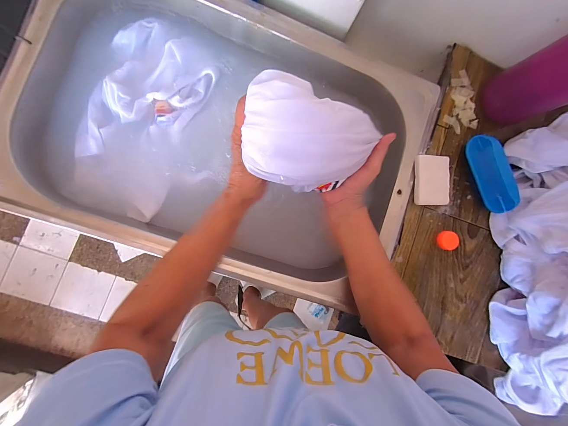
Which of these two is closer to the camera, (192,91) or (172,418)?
(172,418)

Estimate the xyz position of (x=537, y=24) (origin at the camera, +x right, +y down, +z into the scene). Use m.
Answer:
(0.413, -0.307, 0.413)

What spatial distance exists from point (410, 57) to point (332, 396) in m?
0.622

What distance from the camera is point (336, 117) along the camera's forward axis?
290 millimetres

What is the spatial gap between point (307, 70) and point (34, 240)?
1.296 metres

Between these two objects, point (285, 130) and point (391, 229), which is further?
point (391, 229)

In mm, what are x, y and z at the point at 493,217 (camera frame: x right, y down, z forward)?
(362, 8, 437)

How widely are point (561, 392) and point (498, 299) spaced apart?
13.2 centimetres

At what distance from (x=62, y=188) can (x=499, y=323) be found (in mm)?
724

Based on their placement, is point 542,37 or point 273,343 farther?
point 542,37

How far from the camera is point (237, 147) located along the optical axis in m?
0.313

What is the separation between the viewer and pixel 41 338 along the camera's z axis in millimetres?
1058

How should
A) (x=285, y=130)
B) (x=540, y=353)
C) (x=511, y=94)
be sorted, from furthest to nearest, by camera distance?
1. (x=511, y=94)
2. (x=540, y=353)
3. (x=285, y=130)

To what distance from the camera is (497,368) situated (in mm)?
434

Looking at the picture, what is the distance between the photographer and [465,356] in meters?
0.430

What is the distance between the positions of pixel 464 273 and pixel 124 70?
64.8cm

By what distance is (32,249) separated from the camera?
1059 millimetres

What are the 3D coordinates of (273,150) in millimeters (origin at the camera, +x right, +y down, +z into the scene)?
(-12, -71, 288)

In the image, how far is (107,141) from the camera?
40.1 centimetres

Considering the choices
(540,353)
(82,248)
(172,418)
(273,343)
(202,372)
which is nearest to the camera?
(172,418)

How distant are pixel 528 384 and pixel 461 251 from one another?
0.237 m

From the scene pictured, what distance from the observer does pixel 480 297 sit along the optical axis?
0.437m

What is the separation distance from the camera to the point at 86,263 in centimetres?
107.8
